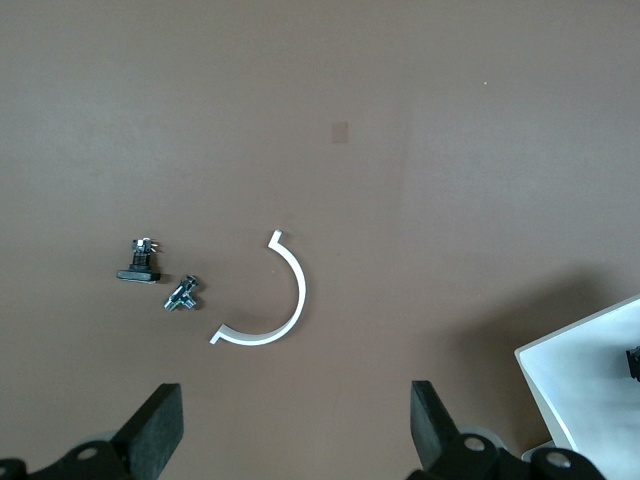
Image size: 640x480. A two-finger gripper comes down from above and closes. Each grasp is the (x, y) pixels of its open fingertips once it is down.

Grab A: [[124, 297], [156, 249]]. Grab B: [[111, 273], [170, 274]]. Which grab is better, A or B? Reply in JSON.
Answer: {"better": "B", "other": "slips"}

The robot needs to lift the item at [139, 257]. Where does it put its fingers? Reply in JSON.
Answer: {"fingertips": [[115, 269], [165, 270]]}

